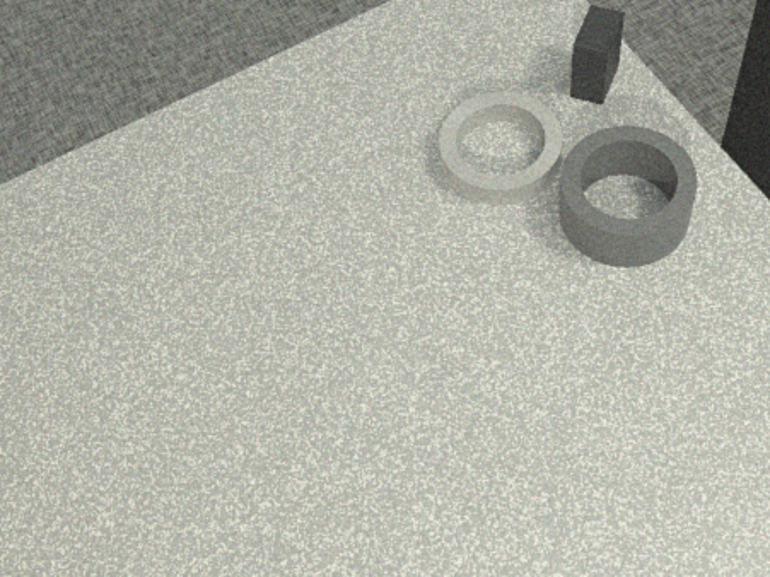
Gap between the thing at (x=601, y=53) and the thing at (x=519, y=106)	3.6 centimeters
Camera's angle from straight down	30 degrees
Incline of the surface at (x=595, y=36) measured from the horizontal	0 degrees
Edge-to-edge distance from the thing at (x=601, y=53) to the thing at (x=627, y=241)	6.0 centimeters
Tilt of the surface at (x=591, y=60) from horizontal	90 degrees
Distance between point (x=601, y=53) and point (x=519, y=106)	8.2 centimeters
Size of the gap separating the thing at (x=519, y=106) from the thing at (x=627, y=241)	1.3 centimeters
